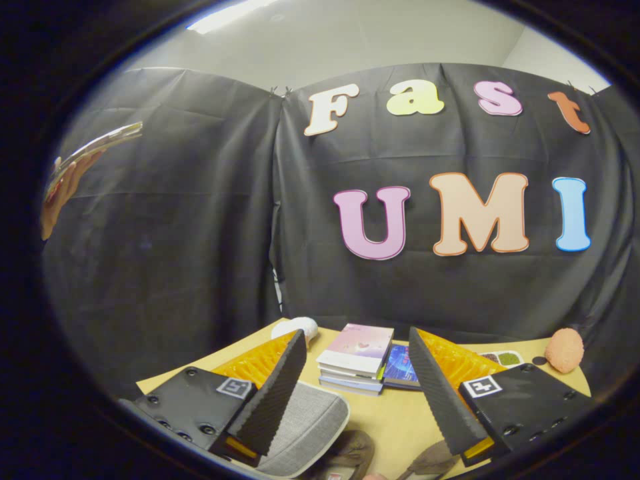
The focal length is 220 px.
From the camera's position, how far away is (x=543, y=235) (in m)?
0.445

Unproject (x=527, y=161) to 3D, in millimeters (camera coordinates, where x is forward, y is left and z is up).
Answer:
(455, -697, 341)

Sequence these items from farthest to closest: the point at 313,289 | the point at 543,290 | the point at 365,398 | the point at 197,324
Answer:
the point at 313,289 > the point at 197,324 > the point at 543,290 > the point at 365,398

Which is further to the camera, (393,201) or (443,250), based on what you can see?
(393,201)

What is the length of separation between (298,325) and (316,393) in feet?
1.321

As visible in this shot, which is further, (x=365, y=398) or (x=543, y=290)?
(x=543, y=290)

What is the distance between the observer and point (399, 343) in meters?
0.605

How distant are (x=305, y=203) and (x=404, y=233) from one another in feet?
1.514

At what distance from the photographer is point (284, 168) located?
1.016 m

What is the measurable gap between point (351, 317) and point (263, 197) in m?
0.751

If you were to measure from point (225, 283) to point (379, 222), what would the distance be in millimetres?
690

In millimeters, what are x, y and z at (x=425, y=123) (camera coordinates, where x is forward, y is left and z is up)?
(655, -371, 524)

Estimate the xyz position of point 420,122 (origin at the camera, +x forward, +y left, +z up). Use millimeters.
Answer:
(665, -356, 534)

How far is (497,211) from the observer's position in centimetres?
54.0

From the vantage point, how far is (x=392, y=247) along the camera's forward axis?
0.757 metres

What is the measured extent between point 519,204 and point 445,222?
0.286m

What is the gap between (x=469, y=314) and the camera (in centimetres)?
60.0

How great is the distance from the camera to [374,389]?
375mm

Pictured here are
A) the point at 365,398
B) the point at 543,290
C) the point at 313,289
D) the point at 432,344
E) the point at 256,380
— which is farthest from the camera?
the point at 313,289

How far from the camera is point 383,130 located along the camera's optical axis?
2.454 feet

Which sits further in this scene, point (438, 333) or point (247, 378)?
point (438, 333)

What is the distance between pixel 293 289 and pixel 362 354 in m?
0.595

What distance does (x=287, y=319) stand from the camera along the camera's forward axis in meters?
1.046
